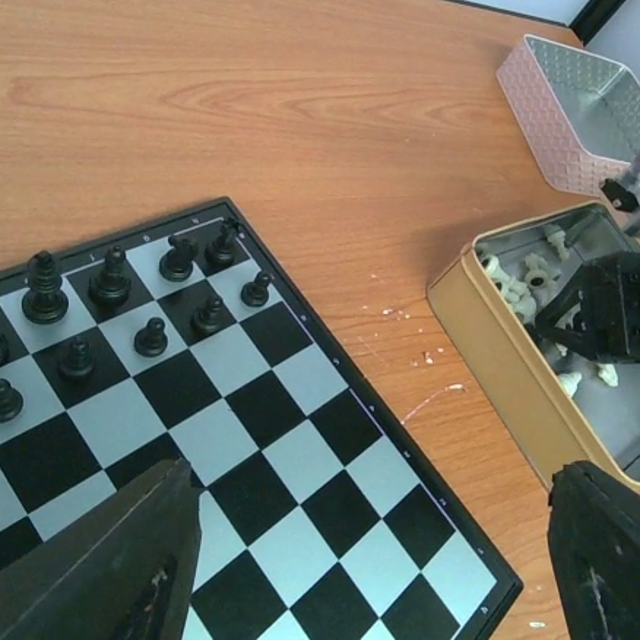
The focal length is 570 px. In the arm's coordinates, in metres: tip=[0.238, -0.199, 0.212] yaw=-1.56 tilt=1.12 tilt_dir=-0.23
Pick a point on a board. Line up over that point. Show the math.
Board: pixel (338, 538)
Where the gripper would land: (168, 622)
Error right in the picture ~ 0.068 m
Error up in the picture ~ 0.037 m
Picture right, in the arm's axes = (cos(yaw), sin(yaw)) = (cos(-1.56), sin(-1.56)) = (0.011, -1.000)
Picture up, in the arm's axes = (-sin(yaw), cos(yaw)) = (1.000, 0.011)
Move = error right * picture right + error up * picture up = 0.068 * (0.011, -1.000) + 0.037 * (1.000, 0.011) = (0.038, -0.068) m
Target = tip + move = (0.238, -0.199) + (0.038, -0.068) = (0.276, -0.267) m
Distance to move = sqrt(0.038**2 + (-0.068)**2) = 0.078 m
Lined up before the move (within 0.02 m)? 0.078 >= 0.02, so no
